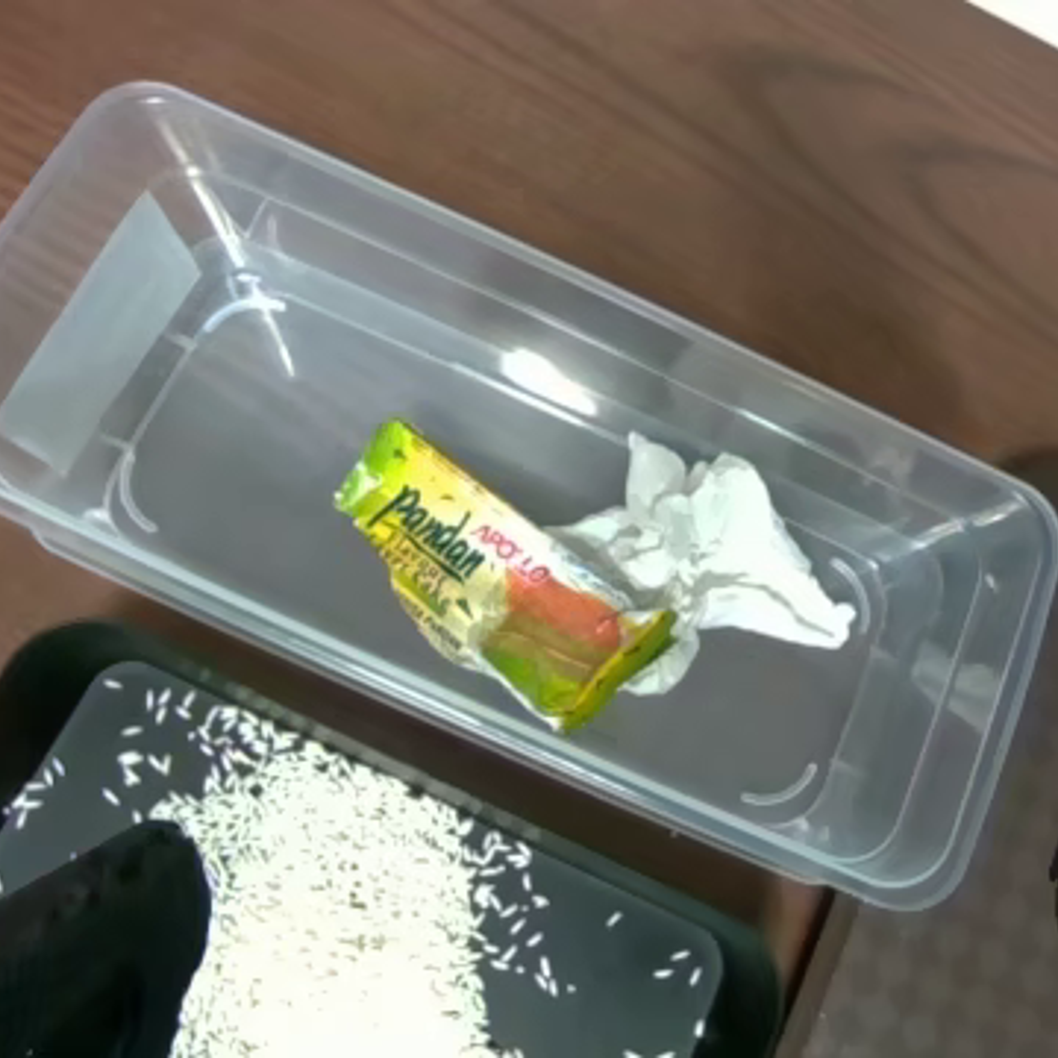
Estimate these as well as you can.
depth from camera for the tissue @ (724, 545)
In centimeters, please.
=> 34.0 centimeters.
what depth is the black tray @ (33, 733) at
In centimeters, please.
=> 32.5 centimeters.
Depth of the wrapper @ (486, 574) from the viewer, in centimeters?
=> 34.2 centimeters.
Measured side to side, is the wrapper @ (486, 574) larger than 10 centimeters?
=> Nope.
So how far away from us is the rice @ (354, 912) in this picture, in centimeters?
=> 33.0 centimeters.
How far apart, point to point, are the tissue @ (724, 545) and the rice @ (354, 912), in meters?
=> 0.182 meters.
